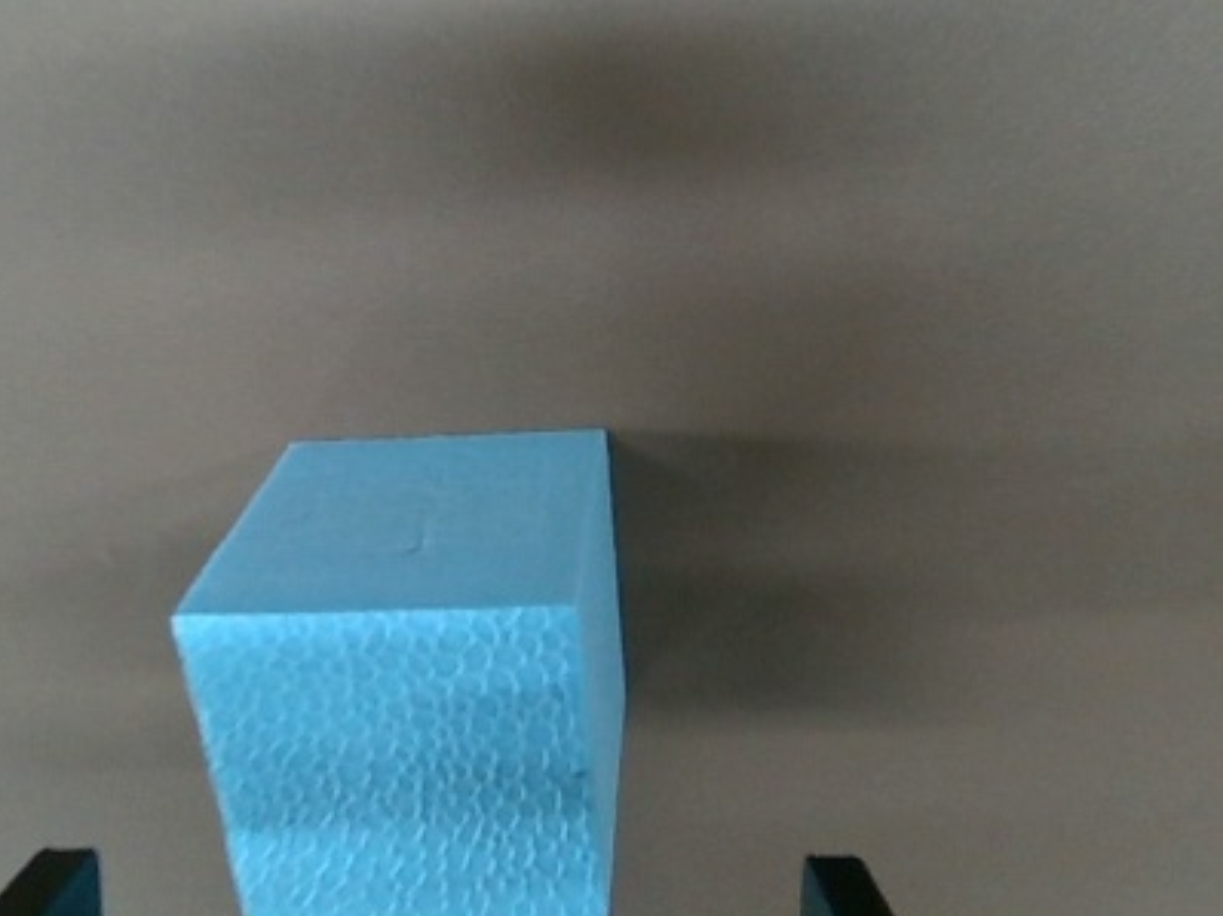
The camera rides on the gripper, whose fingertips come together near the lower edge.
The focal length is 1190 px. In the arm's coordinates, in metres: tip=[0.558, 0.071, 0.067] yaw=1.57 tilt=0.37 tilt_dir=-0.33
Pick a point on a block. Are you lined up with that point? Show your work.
Block: at (415, 675)
Where the gripper would land: (474, 798)
Offset right in the image ~ -0.008 m
Offset up in the image ~ 0.023 m
Image right, in the arm's axes = (cos(yaw), sin(yaw)) = (cos(1.57), sin(1.57)) = (0.001, 1.000)
Image up, in the arm's axes = (-sin(yaw), cos(yaw)) = (-1.000, 0.001)
Move = offset right * image right + offset up * image up = -0.008 * (0.001, 1.000) + 0.023 * (-1.000, 0.001) = (-0.023, -0.008) m
New position = tip + move = (0.558, 0.071) + (-0.023, -0.008) = (0.535, 0.063) m
Length of the move = sqrt((-0.023)**2 + (-0.008)**2) = 0.024 m
Lined up (within 0.02 m)? 0.024 >= 0.02, so no
